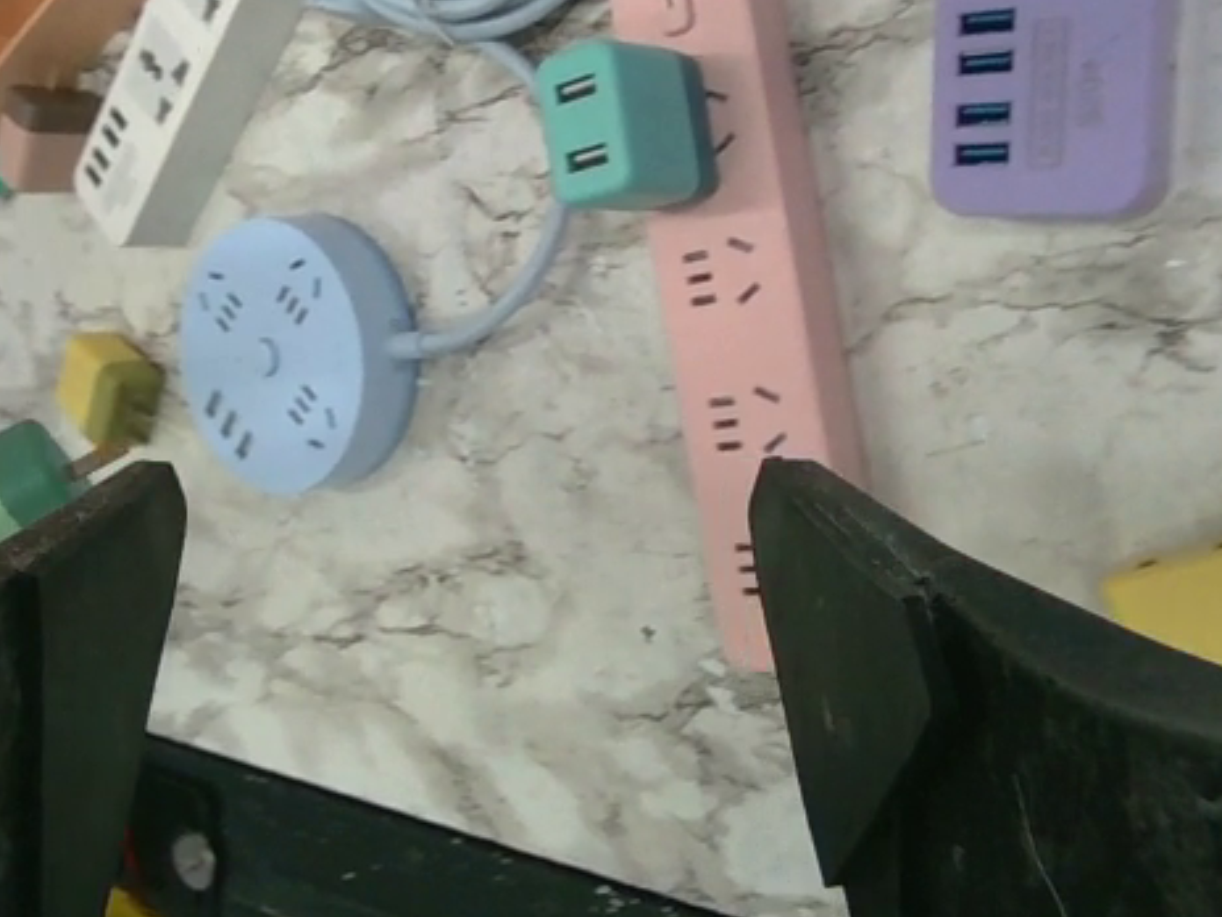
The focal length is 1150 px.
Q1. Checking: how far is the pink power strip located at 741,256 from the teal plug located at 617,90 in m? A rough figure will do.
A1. 0.06

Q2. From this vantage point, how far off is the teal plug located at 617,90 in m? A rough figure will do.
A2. 0.28

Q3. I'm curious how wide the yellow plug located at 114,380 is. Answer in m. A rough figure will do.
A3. 0.05

